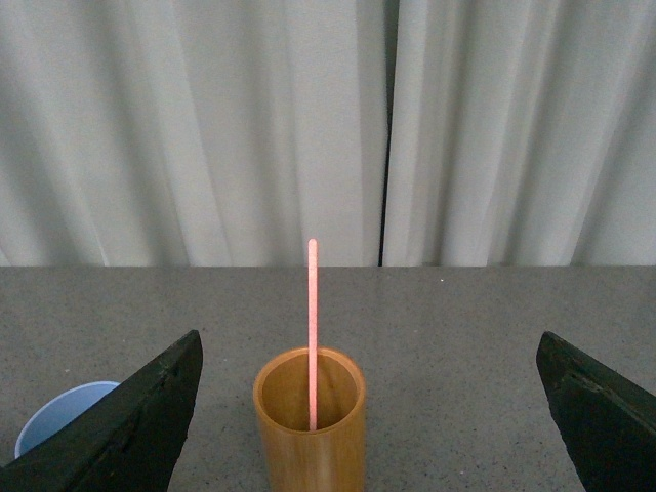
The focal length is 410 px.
Reaching the blue cup located at (72, 404) means the fingers travel 21.2 cm to the left, 19.6 cm down and 14.0 cm forward.
